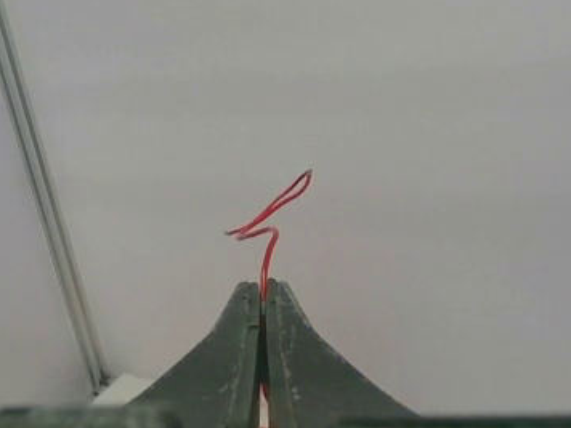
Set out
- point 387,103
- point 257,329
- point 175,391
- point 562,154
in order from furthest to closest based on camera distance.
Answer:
1. point 387,103
2. point 562,154
3. point 257,329
4. point 175,391

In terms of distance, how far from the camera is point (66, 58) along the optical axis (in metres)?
0.932

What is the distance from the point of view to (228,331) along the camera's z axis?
0.109 metres

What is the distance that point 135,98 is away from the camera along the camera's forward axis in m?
0.907

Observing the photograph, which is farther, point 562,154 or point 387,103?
point 387,103

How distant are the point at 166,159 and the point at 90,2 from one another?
0.244 m

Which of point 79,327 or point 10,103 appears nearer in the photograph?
point 10,103

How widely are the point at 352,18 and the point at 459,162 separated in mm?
207

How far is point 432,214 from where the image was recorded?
2.545 ft

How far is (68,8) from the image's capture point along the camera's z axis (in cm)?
89.1

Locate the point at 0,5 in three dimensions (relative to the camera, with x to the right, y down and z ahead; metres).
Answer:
(-0.438, -0.321, 0.941)

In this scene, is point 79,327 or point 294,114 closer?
point 294,114

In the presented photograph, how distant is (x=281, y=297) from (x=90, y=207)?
0.981m

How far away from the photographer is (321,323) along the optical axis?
36.72 inches

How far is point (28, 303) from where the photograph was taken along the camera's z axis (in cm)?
108.1

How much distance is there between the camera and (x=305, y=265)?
35.42 inches

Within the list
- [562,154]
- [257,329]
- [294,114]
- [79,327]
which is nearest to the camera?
[257,329]

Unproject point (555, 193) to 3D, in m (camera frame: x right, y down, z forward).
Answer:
(0.299, -0.023, 0.697)

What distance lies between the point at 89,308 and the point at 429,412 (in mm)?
650

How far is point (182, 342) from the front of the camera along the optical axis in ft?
3.599

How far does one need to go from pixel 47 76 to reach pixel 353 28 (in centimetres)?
51.5

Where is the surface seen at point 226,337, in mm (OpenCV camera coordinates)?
(-10, 21, 105)

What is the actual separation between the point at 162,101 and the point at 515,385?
619 millimetres
